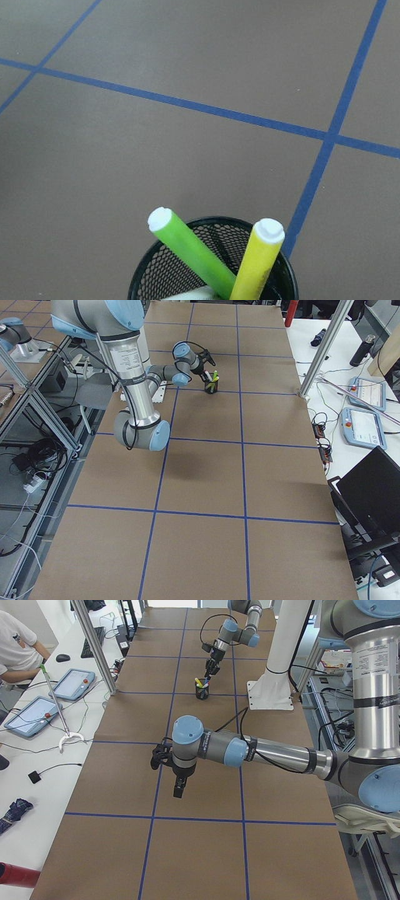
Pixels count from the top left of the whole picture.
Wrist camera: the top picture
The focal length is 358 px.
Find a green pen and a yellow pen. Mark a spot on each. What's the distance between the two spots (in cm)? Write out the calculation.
Green pen: pixel (200, 254), depth ≈ 18.2 cm
Yellow pen: pixel (250, 284), depth ≈ 17.2 cm
Offset in the image plane ≈ 2.8 cm
Depth offset = 18.2 - 17.2 = 1.0 cm
Total distance = √(offset in the image plane² + depth offset²) = √(2.8² + 1.0²) = 3.0 cm
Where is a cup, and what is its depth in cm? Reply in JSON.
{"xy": [153, 281], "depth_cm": 22.5}
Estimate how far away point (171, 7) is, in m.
0.495
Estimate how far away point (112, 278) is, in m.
0.307
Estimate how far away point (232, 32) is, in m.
0.438
